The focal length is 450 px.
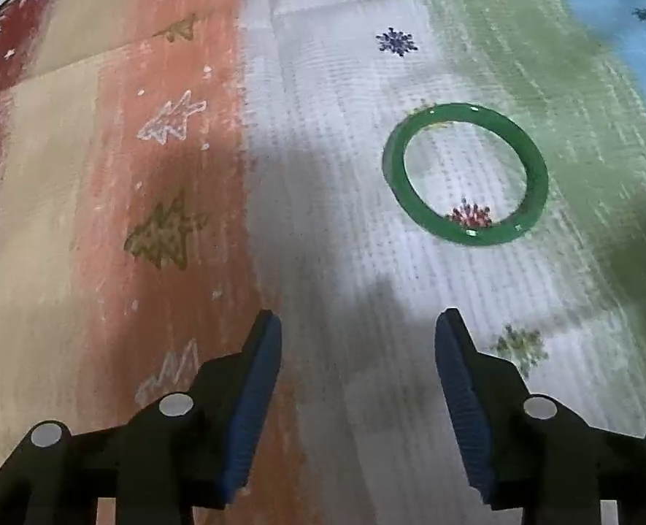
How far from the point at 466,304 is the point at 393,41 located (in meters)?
0.153

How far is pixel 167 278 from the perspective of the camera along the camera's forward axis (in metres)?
0.185

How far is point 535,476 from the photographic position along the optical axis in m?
0.063

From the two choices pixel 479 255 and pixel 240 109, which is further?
pixel 240 109

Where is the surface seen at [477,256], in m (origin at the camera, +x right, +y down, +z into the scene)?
(0.063, -0.002, 0.175)

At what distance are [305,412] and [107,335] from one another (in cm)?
9.2

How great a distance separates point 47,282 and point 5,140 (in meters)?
0.126

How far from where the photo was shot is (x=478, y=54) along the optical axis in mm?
219

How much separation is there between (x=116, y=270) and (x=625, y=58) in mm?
308

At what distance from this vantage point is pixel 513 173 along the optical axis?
0.189 metres

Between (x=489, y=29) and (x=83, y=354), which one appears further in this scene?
(x=489, y=29)

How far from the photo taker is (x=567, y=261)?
170 mm

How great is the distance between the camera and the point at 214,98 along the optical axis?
223 millimetres

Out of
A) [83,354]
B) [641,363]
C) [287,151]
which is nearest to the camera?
[641,363]

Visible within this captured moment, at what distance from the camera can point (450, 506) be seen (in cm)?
13.9

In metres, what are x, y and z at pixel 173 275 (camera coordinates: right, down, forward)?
(-0.064, 0.007, 0.186)

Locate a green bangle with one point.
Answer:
[466,175]

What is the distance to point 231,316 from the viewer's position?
17.6 centimetres
